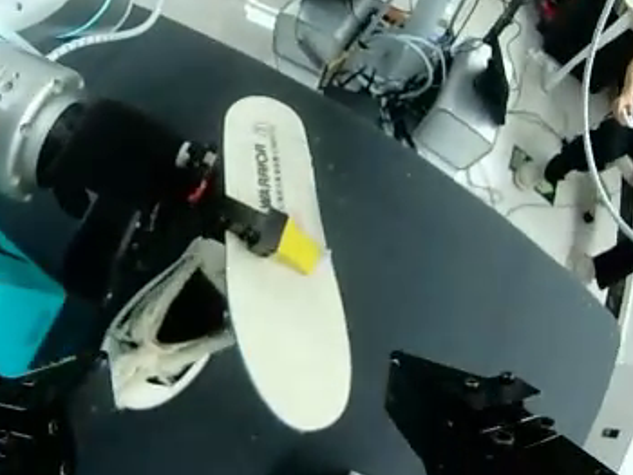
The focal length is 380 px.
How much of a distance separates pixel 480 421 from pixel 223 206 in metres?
0.189

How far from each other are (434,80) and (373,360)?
1038 millimetres

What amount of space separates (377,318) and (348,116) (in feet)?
0.829

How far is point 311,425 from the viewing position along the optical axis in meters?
0.223

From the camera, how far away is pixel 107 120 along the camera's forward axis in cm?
19.0

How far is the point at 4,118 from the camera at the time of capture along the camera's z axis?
6.00 inches

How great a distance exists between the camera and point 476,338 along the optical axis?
17.42 inches

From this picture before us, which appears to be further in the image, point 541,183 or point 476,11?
point 476,11

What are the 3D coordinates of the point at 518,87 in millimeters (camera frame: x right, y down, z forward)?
(1003, -697, 1562)

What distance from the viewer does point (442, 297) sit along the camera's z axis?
0.444 metres

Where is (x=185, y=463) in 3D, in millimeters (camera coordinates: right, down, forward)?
(-131, 248, 345)

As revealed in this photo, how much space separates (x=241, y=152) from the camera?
265 millimetres

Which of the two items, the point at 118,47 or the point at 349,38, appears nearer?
the point at 118,47

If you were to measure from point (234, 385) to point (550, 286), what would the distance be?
0.454 meters

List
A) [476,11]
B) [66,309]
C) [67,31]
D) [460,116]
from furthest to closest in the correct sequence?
1. [476,11]
2. [460,116]
3. [66,309]
4. [67,31]

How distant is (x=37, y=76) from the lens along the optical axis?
0.539 ft

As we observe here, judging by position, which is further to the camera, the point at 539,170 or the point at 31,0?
the point at 539,170

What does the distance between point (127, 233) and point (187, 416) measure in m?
0.266

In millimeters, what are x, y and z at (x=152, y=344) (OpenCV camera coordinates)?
(-135, 91, 291)

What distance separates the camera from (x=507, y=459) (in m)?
0.060

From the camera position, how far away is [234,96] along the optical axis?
45.0cm

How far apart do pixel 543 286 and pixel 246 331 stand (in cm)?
45.5

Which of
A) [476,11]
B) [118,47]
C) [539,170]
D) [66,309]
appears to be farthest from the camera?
[476,11]
